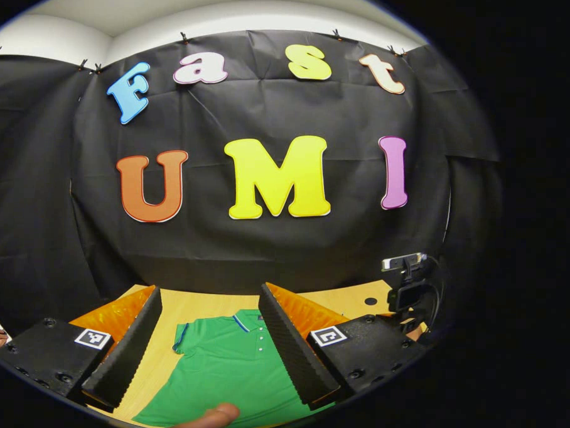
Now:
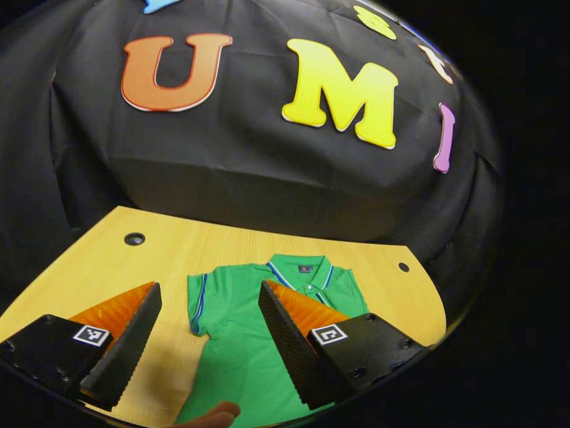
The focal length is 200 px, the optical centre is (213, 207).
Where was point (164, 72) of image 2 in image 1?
[147, 190]
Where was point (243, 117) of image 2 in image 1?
[203, 222]
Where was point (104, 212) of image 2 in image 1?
[126, 289]
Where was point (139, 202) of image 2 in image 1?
[149, 282]
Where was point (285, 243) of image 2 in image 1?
[252, 301]
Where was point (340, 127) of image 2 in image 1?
[275, 213]
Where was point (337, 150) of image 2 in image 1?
[277, 232]
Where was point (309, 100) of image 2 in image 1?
[246, 198]
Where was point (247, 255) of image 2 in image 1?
[220, 311]
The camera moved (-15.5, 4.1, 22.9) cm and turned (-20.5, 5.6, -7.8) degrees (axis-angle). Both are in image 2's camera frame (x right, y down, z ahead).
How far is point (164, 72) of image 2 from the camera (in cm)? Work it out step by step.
Match in image 1: (147, 190)
Lens distortion: too large to triangulate
Estimated depth ≈ 37.2 cm
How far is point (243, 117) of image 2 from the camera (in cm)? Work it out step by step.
Match in image 1: (203, 222)
Lens distortion: too large to triangulate
Estimated depth ≈ 40.9 cm
